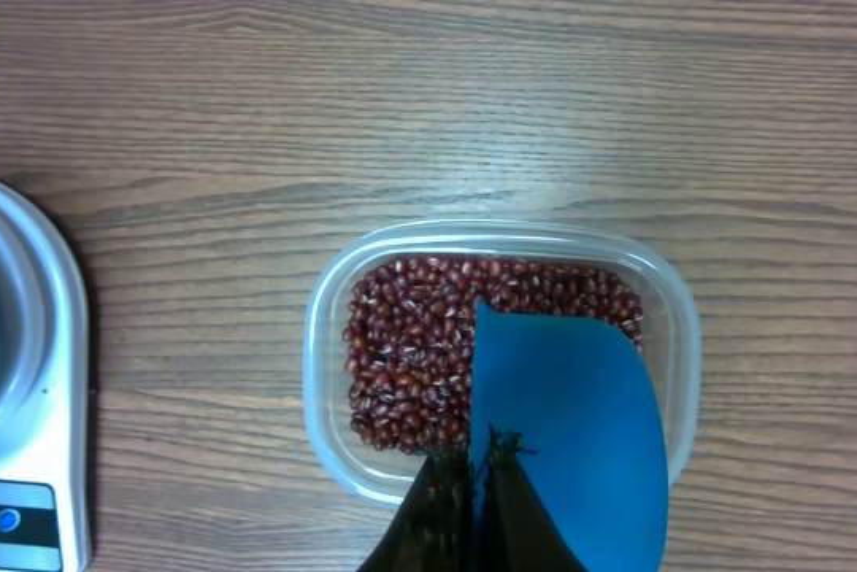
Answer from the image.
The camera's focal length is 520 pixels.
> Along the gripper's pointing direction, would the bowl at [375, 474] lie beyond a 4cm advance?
yes
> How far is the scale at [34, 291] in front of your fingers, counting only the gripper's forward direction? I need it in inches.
6.1in
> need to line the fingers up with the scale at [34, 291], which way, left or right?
left
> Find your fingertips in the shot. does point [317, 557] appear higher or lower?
lower
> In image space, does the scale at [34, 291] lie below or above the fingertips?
above
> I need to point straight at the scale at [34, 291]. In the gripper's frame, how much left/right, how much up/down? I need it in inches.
8.9in to the left, 1.5in down
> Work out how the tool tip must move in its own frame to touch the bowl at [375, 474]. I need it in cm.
4.7cm to the left, 9.1cm down, 9.0cm forward
